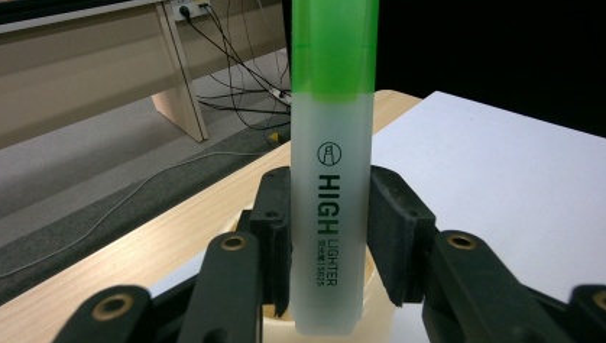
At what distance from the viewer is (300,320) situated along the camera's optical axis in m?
0.104

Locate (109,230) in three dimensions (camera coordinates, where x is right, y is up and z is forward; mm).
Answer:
(-800, -245, 1285)

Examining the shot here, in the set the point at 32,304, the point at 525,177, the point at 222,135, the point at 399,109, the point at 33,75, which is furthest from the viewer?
the point at 222,135

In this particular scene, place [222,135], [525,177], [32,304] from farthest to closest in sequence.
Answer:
[222,135]
[525,177]
[32,304]

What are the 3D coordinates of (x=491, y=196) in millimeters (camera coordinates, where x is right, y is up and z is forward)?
(194, -25, 323)

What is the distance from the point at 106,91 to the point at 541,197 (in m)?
1.531

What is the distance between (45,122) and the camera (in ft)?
4.079

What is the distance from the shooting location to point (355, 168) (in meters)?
0.091

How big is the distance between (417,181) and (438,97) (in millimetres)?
199

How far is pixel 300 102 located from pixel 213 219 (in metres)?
0.295

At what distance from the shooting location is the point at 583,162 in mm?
349

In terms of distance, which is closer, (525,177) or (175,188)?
(525,177)

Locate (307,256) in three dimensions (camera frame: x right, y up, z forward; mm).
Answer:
(1, -26, 96)

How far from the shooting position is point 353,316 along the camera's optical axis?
0.345 ft

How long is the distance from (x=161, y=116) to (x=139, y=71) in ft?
2.204

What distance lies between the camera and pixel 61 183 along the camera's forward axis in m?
1.557

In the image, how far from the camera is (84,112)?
131.5 centimetres

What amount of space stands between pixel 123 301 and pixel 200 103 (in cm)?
221.8

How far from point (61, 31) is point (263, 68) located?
1.246 metres

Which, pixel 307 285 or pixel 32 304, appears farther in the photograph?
pixel 32 304

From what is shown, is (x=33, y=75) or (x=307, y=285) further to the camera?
(x=33, y=75)

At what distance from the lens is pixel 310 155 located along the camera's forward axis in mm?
89

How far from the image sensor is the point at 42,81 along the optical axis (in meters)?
1.176
